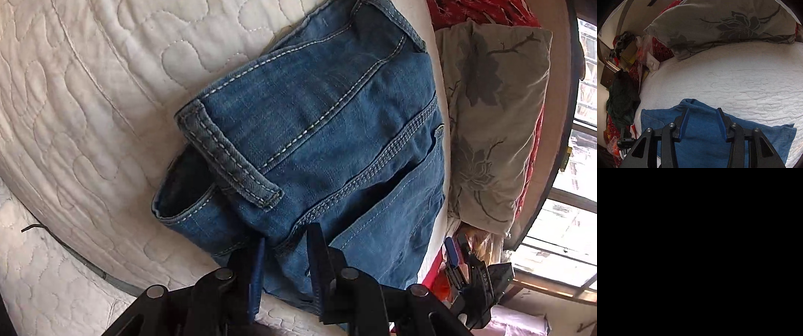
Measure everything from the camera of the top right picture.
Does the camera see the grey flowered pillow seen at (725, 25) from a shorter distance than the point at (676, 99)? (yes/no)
Yes
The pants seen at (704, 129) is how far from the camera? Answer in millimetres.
~161 mm
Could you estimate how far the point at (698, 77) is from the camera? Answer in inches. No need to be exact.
~11 in
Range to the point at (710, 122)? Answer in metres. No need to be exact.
~0.16 m
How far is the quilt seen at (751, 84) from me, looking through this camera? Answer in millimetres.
~171 mm
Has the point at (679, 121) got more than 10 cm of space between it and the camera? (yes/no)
No
